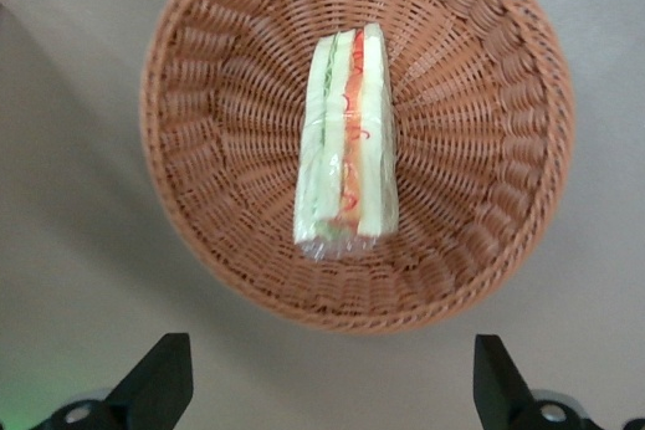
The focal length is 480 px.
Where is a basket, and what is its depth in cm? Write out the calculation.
Position in the image: (481, 83)
Edge pixels: (142, 116), (572, 116)
Span in pixels = 572 - 142 = 430 px
Actual span: about 28.7 cm
Distance from the camera = focal length * actual span / span in pixels = 480 * 28.7 / 430 = 32.0 cm
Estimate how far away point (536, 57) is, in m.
0.287
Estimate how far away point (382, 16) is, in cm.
33.5
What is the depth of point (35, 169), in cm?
42.4
